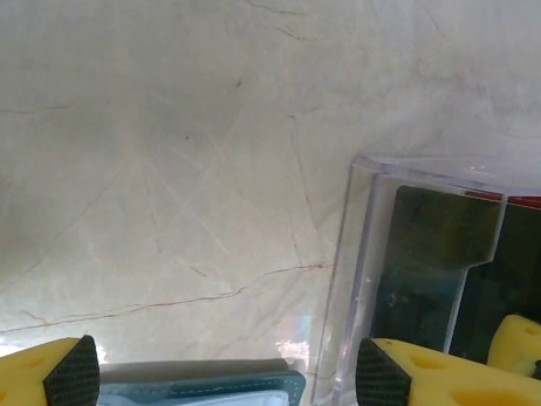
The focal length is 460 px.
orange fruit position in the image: Not in view
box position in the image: column 418, row 282
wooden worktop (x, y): Wooden worktop not found
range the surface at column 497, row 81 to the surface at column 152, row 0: 17 centimeters
